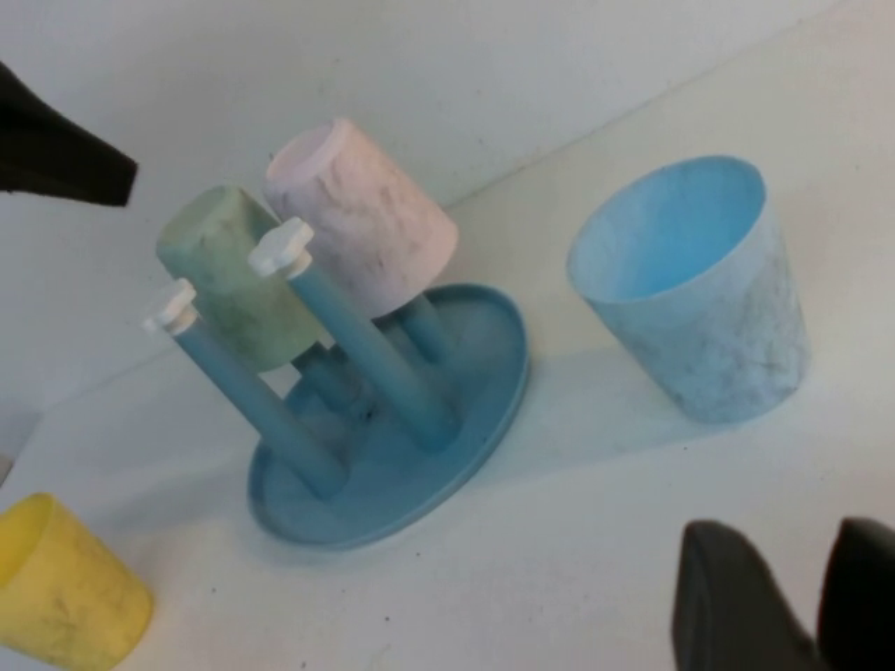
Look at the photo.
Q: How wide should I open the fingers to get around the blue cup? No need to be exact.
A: 3 inches
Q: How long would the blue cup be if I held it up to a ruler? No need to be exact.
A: 4 inches
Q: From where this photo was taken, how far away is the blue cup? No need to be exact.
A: 12 inches
